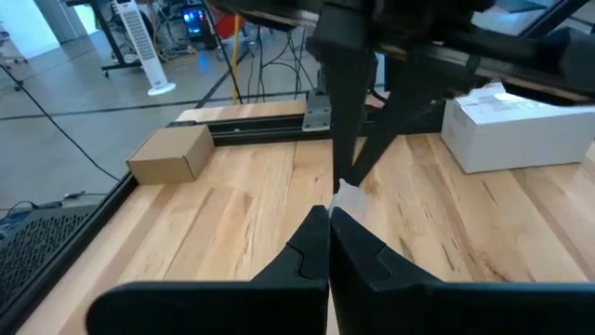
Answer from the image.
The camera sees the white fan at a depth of 321cm.
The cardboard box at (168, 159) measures 14cm across.
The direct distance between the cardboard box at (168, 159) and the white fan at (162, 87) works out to 314cm.
